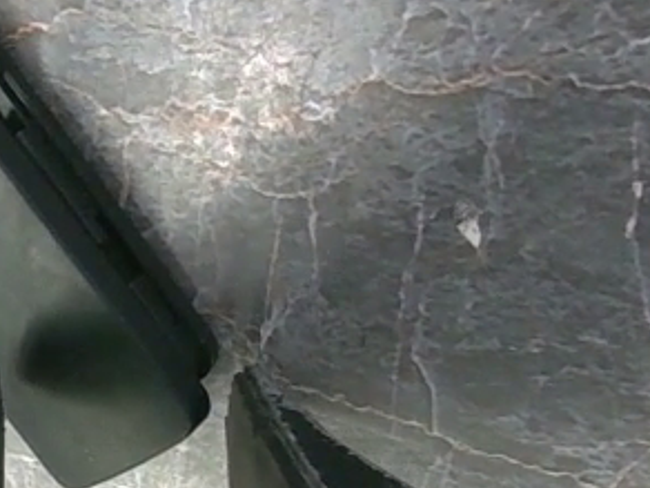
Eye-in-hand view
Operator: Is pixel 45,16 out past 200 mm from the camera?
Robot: No.
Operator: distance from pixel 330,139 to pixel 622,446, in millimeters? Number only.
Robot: 57
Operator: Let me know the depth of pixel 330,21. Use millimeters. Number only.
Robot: 130
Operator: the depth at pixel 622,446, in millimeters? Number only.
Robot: 138
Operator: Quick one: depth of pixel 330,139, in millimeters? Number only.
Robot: 135
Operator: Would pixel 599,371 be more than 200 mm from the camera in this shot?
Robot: No.
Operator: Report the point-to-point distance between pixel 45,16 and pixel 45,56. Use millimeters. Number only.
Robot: 6
